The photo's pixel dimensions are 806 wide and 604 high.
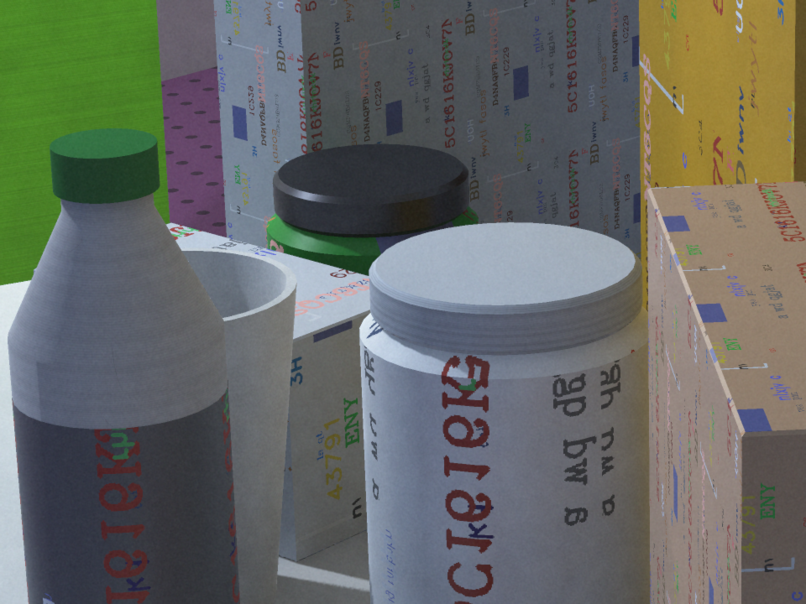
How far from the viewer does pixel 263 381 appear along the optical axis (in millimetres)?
948

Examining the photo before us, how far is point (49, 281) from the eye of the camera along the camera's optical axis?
84.9cm

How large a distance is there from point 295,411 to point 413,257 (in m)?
0.13

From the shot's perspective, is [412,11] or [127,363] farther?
[412,11]

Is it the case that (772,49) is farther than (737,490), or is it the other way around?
(772,49)

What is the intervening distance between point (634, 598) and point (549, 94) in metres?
0.40

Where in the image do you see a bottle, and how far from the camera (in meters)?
(121, 396), 0.842 meters

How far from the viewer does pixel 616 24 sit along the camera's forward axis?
1.26m

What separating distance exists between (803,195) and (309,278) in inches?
12.19

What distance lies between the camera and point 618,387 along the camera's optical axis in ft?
2.84

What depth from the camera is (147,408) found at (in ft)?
2.77

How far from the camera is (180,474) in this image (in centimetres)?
85.6

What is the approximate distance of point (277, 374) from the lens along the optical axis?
95.4 cm

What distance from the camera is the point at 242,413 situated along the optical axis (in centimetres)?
94.6

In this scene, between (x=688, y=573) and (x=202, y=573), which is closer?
(x=688, y=573)

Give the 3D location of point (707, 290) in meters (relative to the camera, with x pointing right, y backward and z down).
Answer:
(0.071, -0.711, -0.003)

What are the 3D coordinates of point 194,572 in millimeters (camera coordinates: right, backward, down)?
(-59, -868, 77)

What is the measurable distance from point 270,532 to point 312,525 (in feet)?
0.16
